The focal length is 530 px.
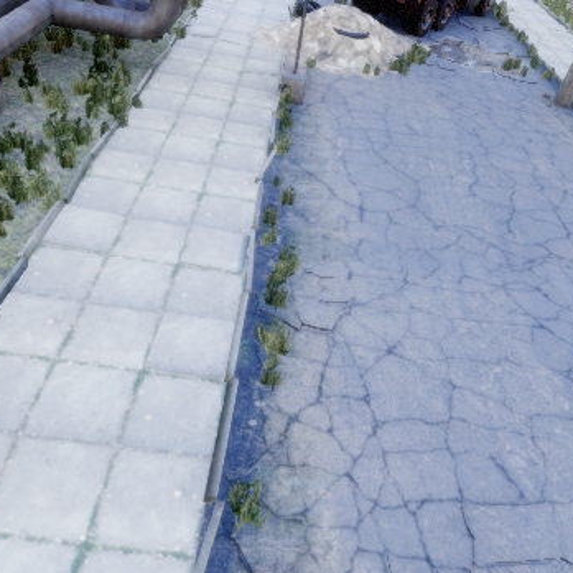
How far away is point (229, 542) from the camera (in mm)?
4940

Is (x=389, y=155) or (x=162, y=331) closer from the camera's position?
(x=162, y=331)

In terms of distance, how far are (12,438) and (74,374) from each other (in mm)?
943

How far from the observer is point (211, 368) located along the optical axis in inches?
251

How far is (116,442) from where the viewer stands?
553 centimetres

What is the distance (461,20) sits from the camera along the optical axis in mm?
21233

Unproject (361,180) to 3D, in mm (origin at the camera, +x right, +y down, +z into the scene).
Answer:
(1490, -2098, 10433)

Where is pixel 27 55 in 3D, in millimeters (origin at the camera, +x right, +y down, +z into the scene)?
(-5449, -4861, 11191)

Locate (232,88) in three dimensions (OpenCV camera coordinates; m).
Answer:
(-1.29, -4.81, 12.84)

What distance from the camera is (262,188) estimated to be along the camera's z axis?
9479mm

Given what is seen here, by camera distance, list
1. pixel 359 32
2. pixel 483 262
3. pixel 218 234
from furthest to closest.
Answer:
pixel 359 32 > pixel 483 262 > pixel 218 234

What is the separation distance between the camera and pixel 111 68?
11.9m

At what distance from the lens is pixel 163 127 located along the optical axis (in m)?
10.8

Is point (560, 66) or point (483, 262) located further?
point (560, 66)

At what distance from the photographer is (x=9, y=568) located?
4523 millimetres

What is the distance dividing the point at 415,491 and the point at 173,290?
4.03 meters

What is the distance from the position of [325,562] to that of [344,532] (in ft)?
1.18

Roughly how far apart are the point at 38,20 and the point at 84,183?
484 centimetres

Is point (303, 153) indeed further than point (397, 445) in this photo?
Yes

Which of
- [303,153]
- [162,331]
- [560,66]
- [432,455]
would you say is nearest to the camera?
[432,455]

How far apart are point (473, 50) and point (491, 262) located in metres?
12.7

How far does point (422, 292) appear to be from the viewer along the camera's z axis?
26.6 ft

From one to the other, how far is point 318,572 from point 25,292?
4.95 meters
